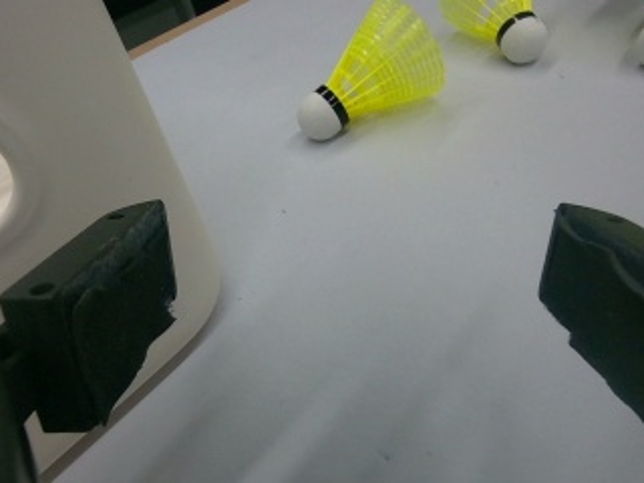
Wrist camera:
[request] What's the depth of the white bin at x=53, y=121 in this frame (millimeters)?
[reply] 106 mm
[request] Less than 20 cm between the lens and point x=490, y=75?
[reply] no
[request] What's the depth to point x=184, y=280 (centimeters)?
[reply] 14.8 cm
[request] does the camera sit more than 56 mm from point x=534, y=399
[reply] yes
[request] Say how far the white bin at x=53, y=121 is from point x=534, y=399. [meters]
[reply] 0.151 m
